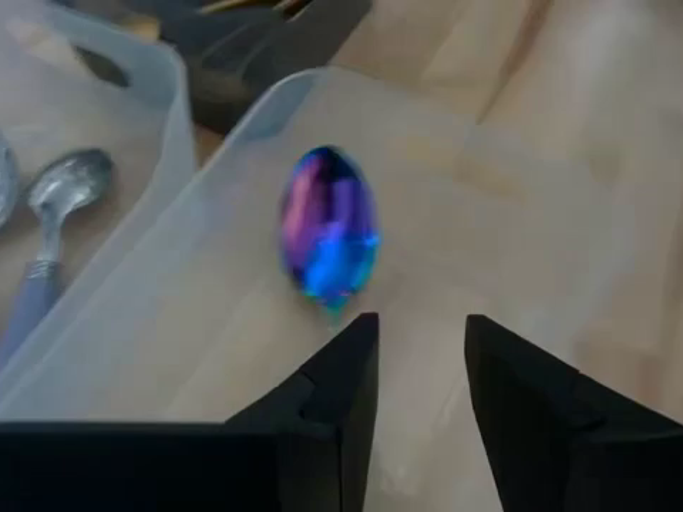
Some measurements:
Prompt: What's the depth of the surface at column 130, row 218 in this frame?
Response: about 0.234 metres

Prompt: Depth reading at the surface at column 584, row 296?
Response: about 0.226 metres

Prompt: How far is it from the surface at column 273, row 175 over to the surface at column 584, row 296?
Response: about 0.175 metres

